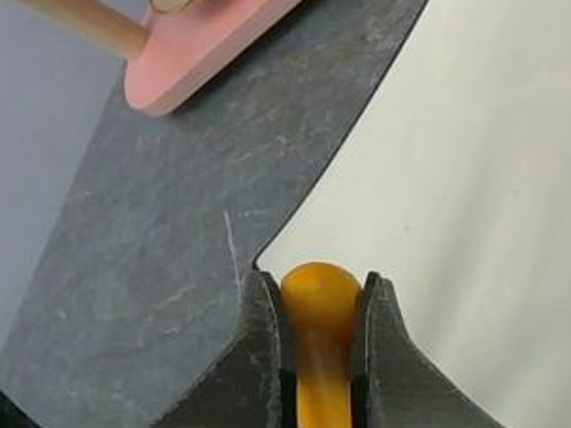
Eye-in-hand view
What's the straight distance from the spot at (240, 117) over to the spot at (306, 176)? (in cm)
10.7
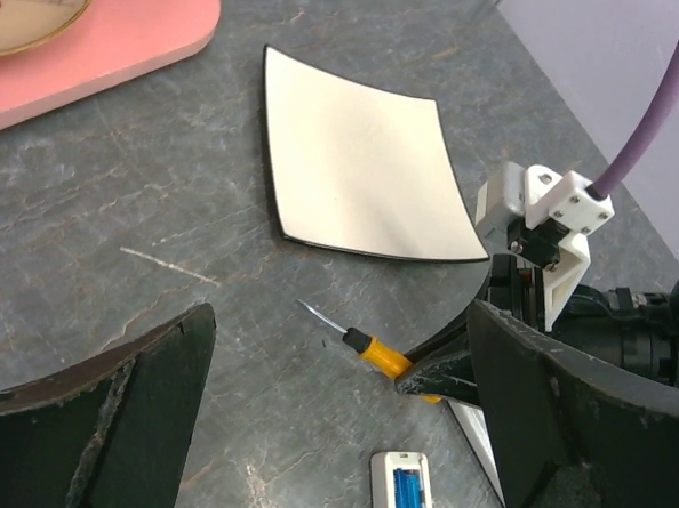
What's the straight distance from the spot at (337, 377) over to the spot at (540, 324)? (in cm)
15.4
